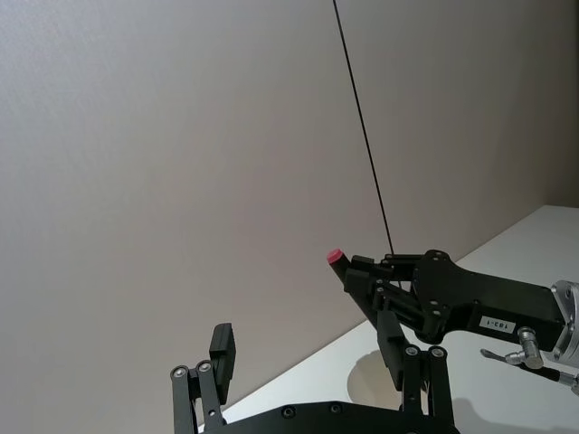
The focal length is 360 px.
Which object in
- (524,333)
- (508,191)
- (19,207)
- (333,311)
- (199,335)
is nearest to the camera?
(524,333)

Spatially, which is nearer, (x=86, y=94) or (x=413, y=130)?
(x=86, y=94)

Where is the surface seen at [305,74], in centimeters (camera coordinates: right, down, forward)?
(2.3, -20.1, 49.4)

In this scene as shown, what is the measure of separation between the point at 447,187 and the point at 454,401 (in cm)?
38.7

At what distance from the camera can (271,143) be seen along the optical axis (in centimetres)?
49.0

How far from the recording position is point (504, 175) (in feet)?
2.406

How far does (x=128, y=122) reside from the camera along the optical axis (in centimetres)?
40.6

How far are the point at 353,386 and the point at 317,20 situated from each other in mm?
461

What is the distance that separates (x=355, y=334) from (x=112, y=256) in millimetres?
388

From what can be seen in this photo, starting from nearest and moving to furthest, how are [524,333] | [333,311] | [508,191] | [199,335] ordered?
[524,333] < [199,335] < [333,311] < [508,191]

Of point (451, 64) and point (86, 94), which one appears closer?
point (86, 94)

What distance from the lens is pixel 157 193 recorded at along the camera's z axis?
0.435 meters

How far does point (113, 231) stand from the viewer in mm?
420

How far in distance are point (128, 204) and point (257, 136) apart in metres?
0.186

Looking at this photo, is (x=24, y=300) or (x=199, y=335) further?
(x=199, y=335)

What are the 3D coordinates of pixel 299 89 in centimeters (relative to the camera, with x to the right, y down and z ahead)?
(1.6, -17.9, 49.5)

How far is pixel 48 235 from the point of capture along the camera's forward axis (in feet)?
1.282

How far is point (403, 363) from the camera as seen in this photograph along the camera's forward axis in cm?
14.7

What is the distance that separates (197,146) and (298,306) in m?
0.286

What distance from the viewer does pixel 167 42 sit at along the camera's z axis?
41.0 cm

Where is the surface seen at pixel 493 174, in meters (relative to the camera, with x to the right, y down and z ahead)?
(0.416, -0.089, 0.718)

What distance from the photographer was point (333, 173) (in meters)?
0.545

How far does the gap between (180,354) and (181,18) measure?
1.401ft
